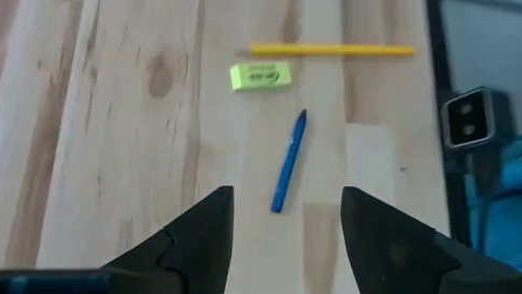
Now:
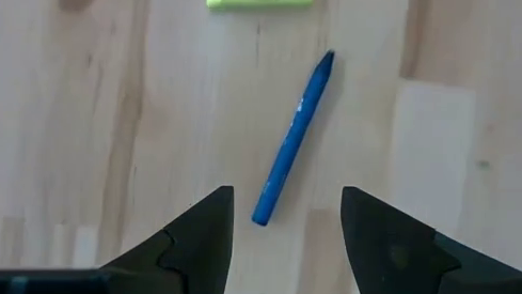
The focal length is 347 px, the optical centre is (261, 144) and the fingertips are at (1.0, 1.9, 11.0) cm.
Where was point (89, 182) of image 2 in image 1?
[170, 194]
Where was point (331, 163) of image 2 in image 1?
[313, 173]
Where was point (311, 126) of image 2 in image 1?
[299, 152]
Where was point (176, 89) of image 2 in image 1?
[218, 137]
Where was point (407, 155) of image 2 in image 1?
[357, 166]
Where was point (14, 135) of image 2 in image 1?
[126, 168]
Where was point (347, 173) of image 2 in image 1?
[323, 179]
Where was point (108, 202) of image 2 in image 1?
[182, 206]
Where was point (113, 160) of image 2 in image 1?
[184, 181]
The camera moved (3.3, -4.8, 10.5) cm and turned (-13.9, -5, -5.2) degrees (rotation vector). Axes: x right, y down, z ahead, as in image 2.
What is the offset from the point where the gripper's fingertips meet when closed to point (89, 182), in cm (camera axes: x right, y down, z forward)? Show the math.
Same point in image 1: (170, 194)
Lens distortion: small
Corrected for the turn = (170, 194) rotated by (13.9, 5, 5.2) degrees = (202, 102)
Shift in x = 202 - 89 = 113 px
Pixels from centre = 202 - 261 = -59 px
Depth = (focal length · move right - pixels from centre · move ahead) / shift = (347 · 3.3 - (-59) · 10.5) / 113 = (1145.1 - (-619.5)) / 113 = 1764.6 / 113 = 15.6 cm
Right of the camera = (x - centre x) · depth / focal length = (89 - 261) · 15.6 / 347 = -7.7 cm
Down from the camera = (y - centre y) · depth / focal length = (182 - 144) · 15.6 / 347 = 1.7 cm
From the fingertips = (right, down, depth) - fingertips = (-7.7, 1.7, 15.6) - (1.0, 1.9, 11.0) = (-8.7, -0.2, 4.6) cm
Between the fingers? no
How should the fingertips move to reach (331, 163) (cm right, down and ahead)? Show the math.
Same point in image 1: (313, 173)
Lens distortion: small
Corrected for the turn = (313, 173) rotated by (13.9, 5, 5.2) degrees = (346, 94)
Shift in y = 94 - 163 = -69 px
Pixels from centre = 94 - 144 = -50 px
Depth = (focal length · move down - pixels from centre · move ahead) / shift = (347 · (-4.8) - (-50) · 10.5) / (-69) = (-1665.6 - (-525)) / (-69) = -1140.6 / (-69) = 16.5 cm
Right of the camera = (x - centre x) · depth / focal length = (331 - 261) · 16.5 / 347 = 3.3 cm
Down from the camera = (y - centre y) · depth / focal length = (163 - 144) · 16.5 / 347 = 0.9 cm
From the fingertips = (right, down, depth) - fingertips = (3.3, 0.9, 16.5) - (1.0, 1.9, 11.0) = (2.3, -1.0, 5.5) cm
Between the fingers? no
